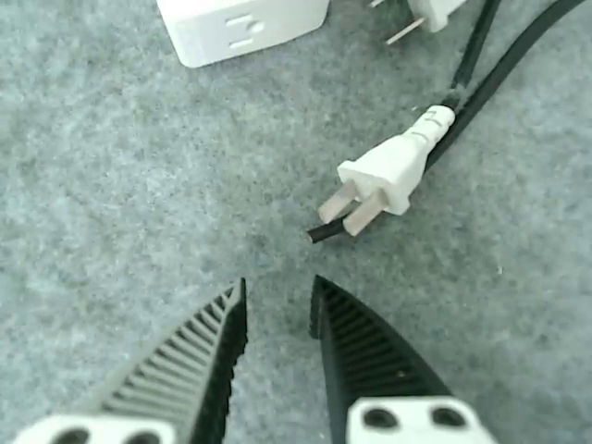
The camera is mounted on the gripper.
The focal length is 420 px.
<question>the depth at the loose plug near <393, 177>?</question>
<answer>4.3 in</answer>
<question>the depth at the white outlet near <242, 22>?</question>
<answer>4.3 in</answer>
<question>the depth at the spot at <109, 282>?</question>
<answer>4.8 in</answer>
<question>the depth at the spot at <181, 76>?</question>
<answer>4.9 in</answer>
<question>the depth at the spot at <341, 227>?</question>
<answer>4.6 in</answer>
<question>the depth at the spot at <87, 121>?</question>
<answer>4.9 in</answer>
